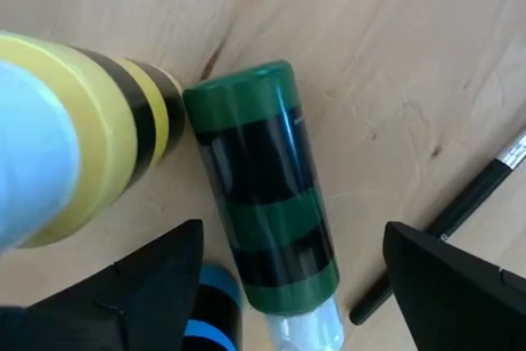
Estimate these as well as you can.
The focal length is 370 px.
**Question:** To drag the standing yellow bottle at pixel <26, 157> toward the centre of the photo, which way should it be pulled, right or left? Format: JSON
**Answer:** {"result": "right"}

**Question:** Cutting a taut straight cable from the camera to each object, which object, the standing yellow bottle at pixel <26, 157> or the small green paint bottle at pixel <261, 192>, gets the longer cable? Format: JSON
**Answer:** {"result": "the small green paint bottle"}

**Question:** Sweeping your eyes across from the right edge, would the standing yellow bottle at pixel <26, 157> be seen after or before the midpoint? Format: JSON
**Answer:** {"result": "after"}

